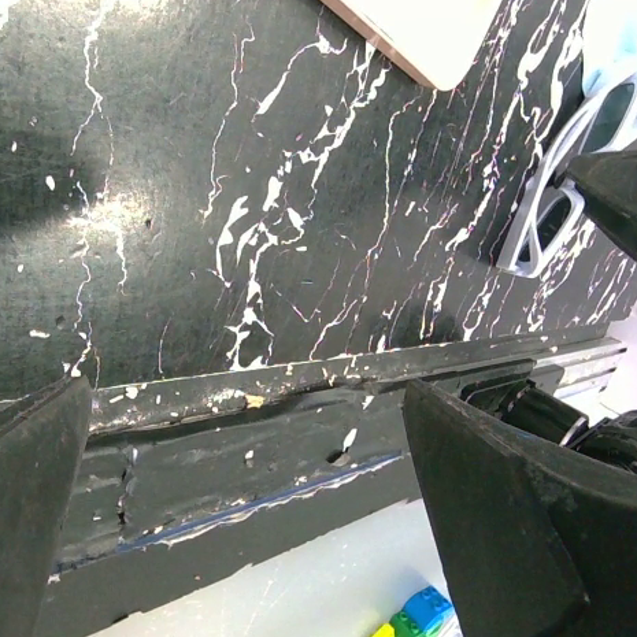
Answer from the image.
[INFO] approach-axis distance from the fingertips to the light blue cloth at pixel <629, 26>: 283 mm
[INFO] gripper lateral delta to the light blue cloth at pixel <629, 26>: Right: 241 mm
